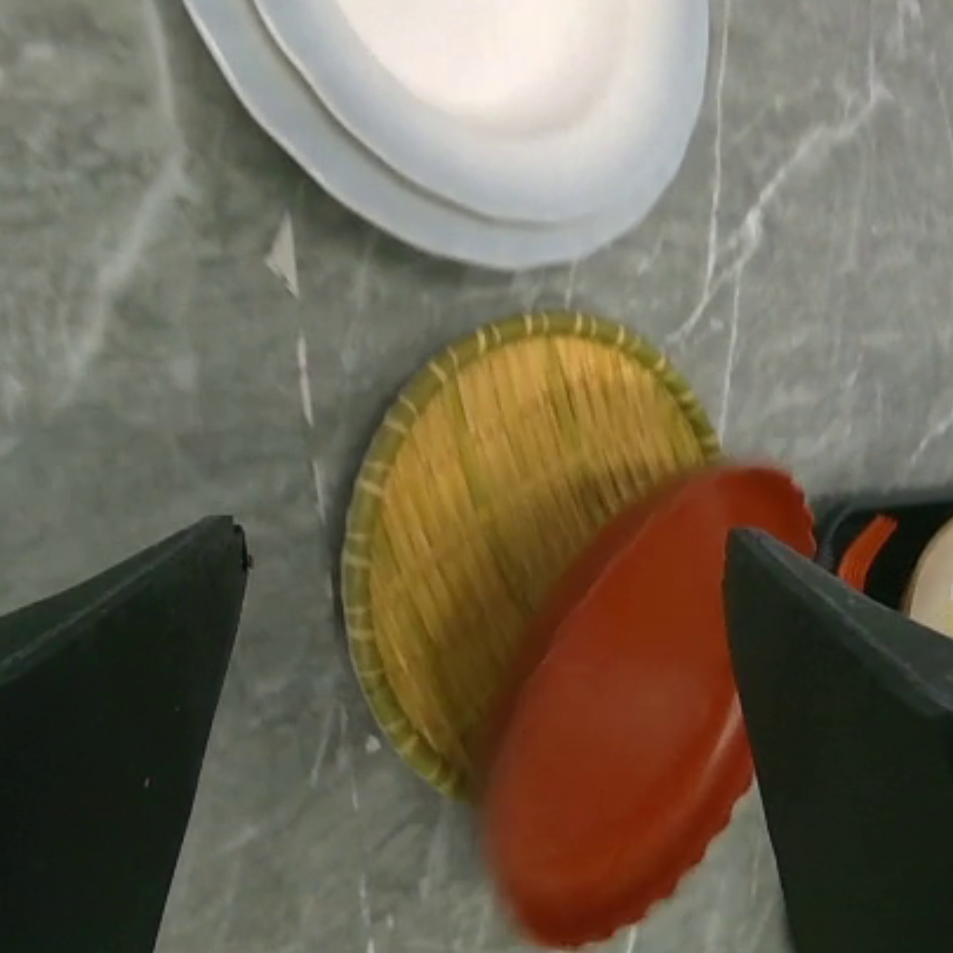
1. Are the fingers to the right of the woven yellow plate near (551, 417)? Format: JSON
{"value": false}
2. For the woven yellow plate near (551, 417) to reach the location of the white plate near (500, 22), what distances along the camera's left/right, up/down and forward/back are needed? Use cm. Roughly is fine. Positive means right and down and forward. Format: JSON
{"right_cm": -2, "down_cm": -14, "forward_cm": -2}
